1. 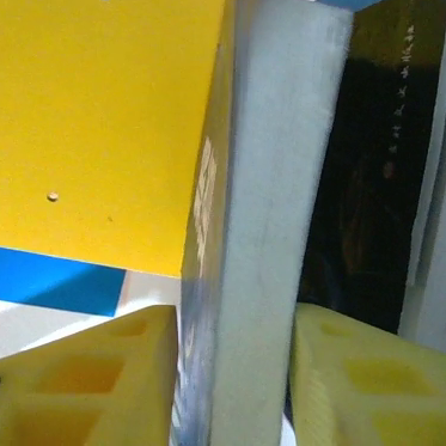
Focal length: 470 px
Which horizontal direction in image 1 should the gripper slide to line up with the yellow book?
left
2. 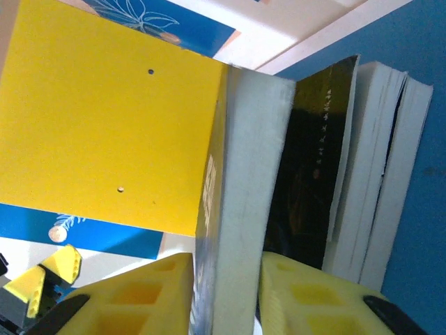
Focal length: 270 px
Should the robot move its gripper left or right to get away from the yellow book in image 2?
right
